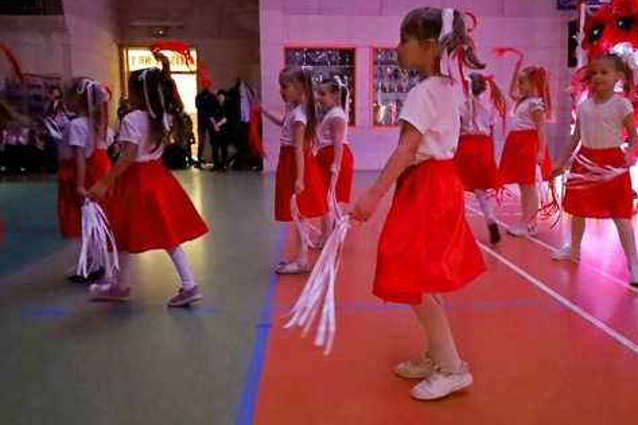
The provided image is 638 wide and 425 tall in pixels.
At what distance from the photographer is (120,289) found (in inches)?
143

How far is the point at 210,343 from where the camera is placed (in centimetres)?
290

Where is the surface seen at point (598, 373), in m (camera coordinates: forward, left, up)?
(2.46, -1.18, -0.68)

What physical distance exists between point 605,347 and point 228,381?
68.5 inches

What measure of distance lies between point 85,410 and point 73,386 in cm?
25

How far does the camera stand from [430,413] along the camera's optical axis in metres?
2.18

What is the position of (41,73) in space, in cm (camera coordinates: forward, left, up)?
(1196, 546, 274)

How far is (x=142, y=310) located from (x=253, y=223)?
280cm

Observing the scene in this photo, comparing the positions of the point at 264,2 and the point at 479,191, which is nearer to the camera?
the point at 479,191

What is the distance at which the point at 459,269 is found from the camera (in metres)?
2.18

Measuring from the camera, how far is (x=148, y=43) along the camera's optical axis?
45.7ft

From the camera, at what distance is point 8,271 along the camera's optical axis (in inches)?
175

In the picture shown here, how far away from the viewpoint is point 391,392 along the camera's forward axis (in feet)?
7.72

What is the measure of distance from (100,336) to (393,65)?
10.1 metres

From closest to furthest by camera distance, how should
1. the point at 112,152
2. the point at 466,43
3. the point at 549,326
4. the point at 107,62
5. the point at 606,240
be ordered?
the point at 466,43
the point at 549,326
the point at 606,240
the point at 112,152
the point at 107,62

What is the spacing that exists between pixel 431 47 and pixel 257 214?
4824 mm

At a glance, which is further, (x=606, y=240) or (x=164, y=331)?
(x=606, y=240)

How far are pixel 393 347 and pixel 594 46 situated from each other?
18.4ft

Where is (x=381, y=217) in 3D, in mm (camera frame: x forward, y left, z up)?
(6667, -708, -54)

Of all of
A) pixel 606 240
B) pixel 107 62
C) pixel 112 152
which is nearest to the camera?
pixel 606 240

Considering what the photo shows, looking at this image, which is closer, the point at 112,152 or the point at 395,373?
the point at 395,373

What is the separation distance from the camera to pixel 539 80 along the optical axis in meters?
5.27

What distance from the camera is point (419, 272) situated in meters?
2.11
